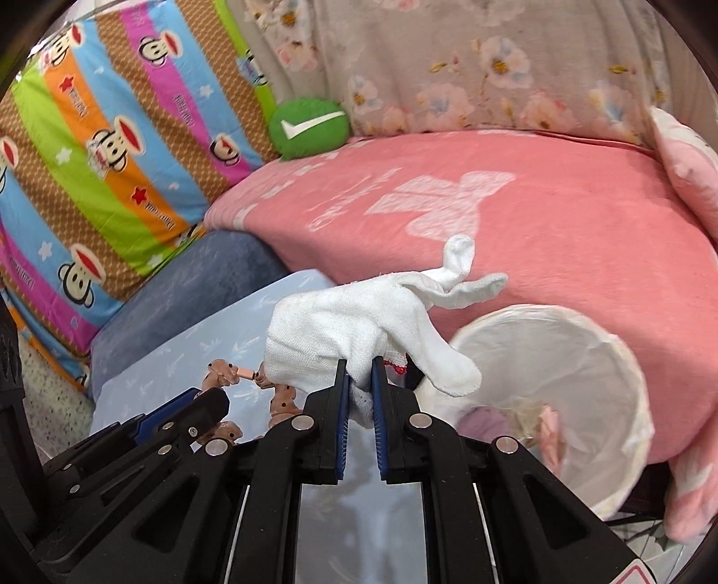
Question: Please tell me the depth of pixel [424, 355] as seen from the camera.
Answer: 12.4 centimetres

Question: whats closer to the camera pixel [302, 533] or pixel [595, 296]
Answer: pixel [302, 533]

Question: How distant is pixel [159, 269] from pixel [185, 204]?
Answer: 26.5 centimetres

